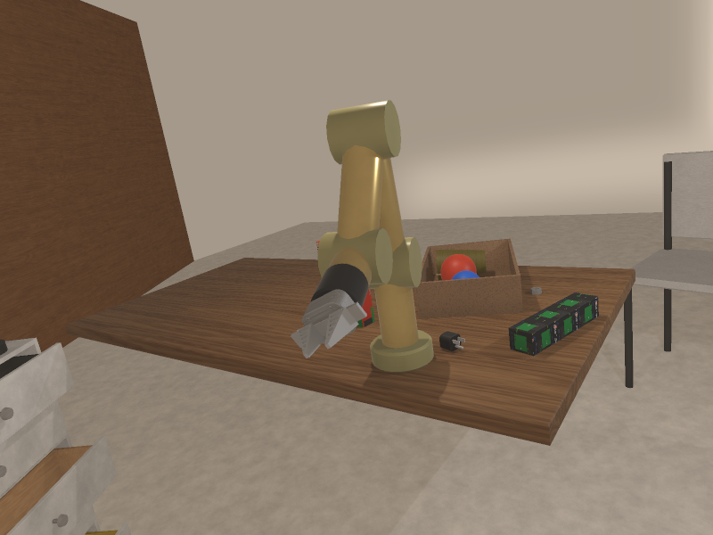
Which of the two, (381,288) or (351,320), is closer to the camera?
(351,320)

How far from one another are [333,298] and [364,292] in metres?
0.07

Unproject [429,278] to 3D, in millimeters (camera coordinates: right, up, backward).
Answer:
(170, -26, -1203)

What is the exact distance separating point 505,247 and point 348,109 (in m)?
0.66

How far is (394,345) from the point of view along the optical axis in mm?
827

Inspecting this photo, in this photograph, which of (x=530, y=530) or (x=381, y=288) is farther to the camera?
(x=530, y=530)

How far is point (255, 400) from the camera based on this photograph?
7.802ft

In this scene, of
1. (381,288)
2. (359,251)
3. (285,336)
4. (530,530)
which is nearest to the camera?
(359,251)

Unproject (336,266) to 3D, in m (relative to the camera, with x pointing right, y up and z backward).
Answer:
(-0.026, 0.002, -0.660)

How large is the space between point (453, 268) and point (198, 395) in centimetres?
183.7

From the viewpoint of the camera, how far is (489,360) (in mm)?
812

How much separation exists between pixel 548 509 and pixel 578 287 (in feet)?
2.55

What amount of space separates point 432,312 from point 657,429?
122.5 cm

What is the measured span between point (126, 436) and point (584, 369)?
2.08 meters

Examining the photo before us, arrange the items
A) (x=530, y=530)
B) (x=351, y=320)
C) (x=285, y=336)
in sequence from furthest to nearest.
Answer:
(x=530, y=530)
(x=285, y=336)
(x=351, y=320)

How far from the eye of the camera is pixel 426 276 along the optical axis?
3.792 feet

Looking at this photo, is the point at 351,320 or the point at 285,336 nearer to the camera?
the point at 351,320

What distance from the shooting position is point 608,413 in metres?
1.88

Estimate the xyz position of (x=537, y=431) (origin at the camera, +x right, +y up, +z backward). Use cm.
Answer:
(22.5, -20.3, -63.7)

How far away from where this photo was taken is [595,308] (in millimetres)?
900

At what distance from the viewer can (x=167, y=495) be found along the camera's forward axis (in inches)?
71.02

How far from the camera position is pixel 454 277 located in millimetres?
1058

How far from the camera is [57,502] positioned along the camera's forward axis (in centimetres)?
121.2
